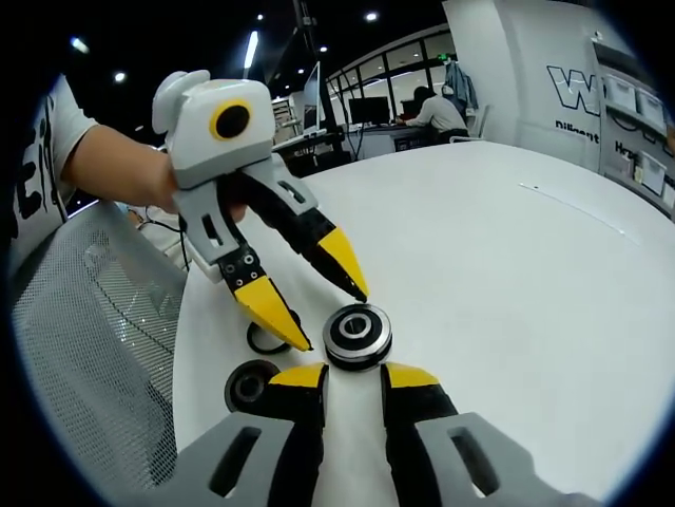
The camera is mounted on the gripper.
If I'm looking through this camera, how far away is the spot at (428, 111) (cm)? 153.9 cm
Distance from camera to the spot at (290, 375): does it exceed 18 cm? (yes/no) no
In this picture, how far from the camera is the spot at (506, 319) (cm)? 12.4 cm
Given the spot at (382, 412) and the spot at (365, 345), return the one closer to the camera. the spot at (382, 412)
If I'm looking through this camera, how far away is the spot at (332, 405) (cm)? 10.6 cm
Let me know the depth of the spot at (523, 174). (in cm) 36.8 cm
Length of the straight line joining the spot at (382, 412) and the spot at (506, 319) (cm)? 10.4 cm
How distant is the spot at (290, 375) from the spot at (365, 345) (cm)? 4.7 cm
